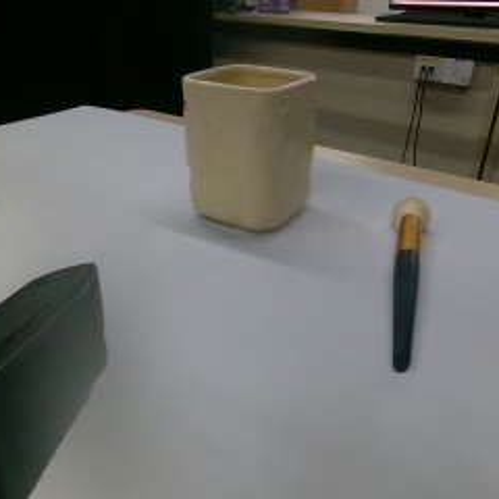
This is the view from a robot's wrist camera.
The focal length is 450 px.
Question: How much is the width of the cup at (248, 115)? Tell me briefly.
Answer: Width-wise, the cup at (248, 115) comes in at 3.7 inches.

